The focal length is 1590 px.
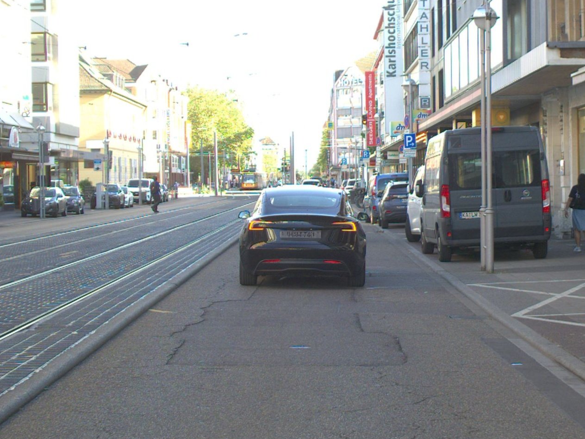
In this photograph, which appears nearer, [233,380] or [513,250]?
[233,380]

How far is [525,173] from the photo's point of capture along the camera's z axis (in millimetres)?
28780

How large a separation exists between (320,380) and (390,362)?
143 cm

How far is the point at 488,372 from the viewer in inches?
492

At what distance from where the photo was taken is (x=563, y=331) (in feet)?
51.2

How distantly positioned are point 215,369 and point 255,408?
2131 mm

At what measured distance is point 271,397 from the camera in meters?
11.0

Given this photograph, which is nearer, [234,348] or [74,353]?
[74,353]

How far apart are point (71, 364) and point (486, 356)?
3610mm

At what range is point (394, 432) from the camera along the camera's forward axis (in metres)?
9.58

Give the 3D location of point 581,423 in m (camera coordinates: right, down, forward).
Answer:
(1.79, 1.26, 9.80)

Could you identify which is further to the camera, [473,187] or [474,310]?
[473,187]

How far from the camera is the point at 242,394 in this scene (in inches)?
439

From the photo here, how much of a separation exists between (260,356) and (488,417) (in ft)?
12.1

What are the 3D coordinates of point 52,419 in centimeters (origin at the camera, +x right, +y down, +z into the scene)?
(-153, 127, 1014)

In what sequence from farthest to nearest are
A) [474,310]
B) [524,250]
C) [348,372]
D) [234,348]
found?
[524,250], [474,310], [234,348], [348,372]

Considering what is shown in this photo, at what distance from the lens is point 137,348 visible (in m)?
14.2

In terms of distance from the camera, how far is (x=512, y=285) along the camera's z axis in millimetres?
22216

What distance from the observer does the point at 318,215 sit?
2196 cm

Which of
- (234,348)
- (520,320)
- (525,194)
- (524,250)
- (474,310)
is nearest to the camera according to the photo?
(234,348)

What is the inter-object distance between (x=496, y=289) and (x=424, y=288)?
117 centimetres

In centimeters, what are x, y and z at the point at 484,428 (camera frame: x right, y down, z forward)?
(118, 127, 970)

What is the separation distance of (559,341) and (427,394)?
3.65 metres
